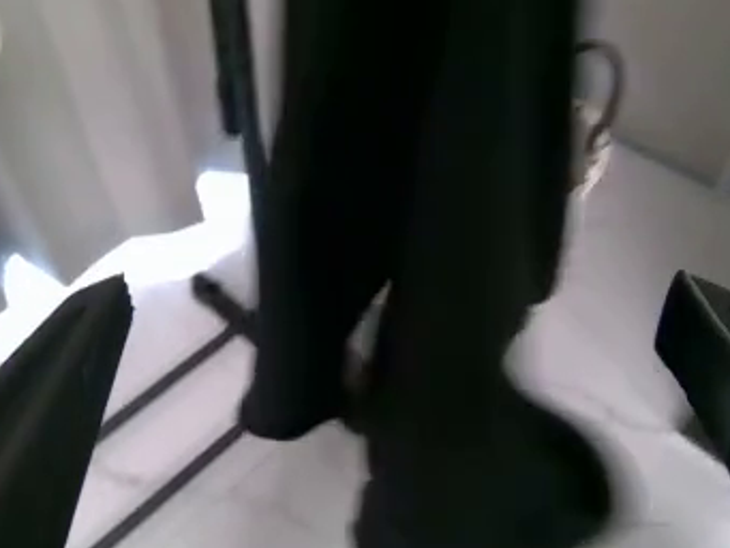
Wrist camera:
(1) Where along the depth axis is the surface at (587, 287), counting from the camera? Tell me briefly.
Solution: Roughly 1.20m.
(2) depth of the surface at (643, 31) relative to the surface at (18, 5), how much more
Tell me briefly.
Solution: The surface at (643, 31) sits 0.51m further back.
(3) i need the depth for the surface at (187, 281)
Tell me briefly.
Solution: The surface at (187, 281) sits about 1.13m away.
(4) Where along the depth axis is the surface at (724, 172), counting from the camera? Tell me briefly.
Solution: I'd estimate 1.36m.
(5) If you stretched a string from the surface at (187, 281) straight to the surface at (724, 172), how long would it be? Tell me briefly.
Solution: Straight line: 1.02m.
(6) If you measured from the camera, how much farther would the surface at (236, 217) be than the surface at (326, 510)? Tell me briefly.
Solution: About 0.32m.
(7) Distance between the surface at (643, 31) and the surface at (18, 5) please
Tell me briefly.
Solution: 1.07m or so.
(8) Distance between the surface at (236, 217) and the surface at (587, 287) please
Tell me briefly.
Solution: About 0.62m apart.
